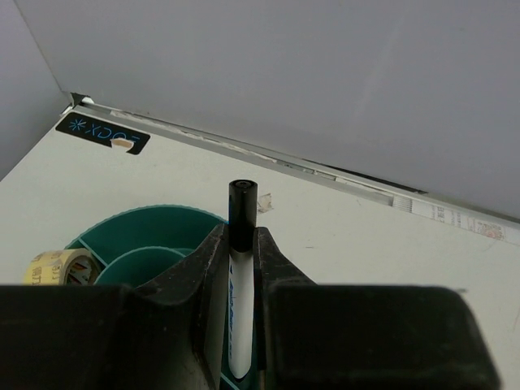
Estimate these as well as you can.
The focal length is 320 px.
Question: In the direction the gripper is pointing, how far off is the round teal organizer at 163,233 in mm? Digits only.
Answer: 51

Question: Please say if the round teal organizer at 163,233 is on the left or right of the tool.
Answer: left

